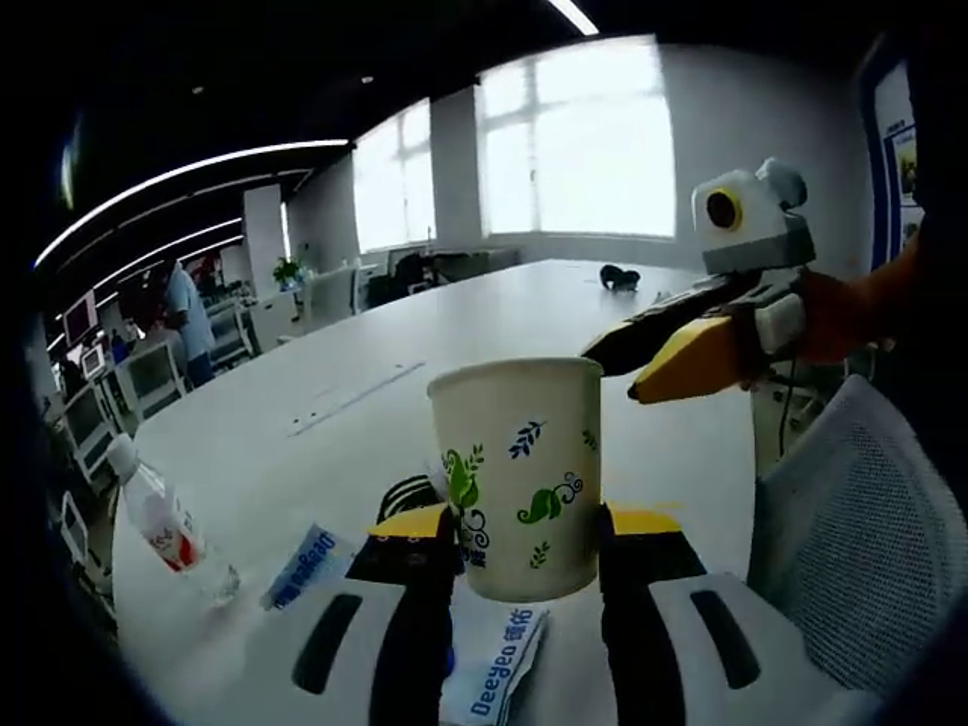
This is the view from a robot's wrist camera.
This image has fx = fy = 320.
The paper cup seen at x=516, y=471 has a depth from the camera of 3.6 inches.
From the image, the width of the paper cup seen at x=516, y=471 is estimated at 2.1 inches.
